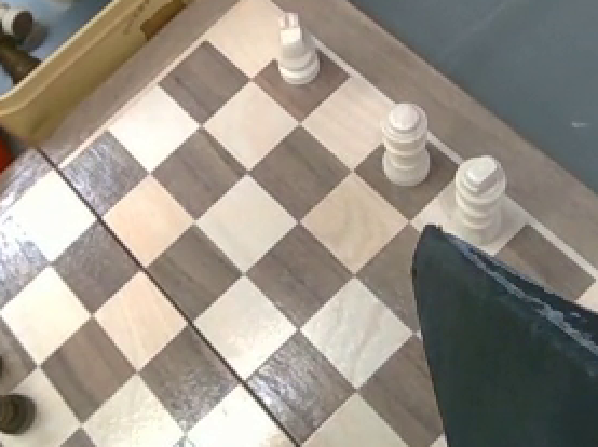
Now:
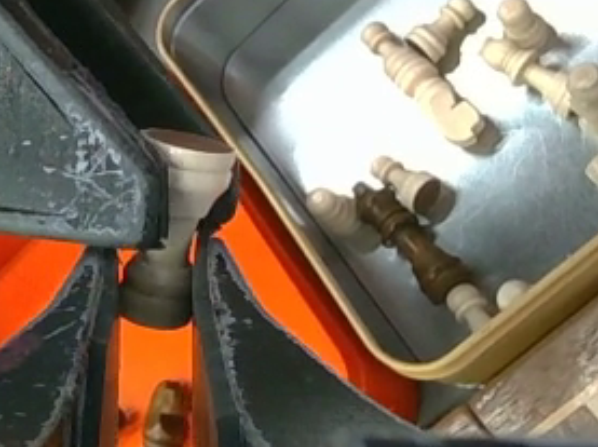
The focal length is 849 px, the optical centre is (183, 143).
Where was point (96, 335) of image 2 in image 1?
on the gripper
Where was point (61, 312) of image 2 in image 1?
on the gripper
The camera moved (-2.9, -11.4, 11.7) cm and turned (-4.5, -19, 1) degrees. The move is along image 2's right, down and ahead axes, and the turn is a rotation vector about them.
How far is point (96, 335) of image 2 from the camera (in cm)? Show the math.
In image 1: it moves with the camera, so can't triangulate
Depth by eye ≈ 9.9 cm
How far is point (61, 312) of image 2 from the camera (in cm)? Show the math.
In image 1: it moves with the camera, so can't triangulate
Depth by eye ≈ 10.7 cm
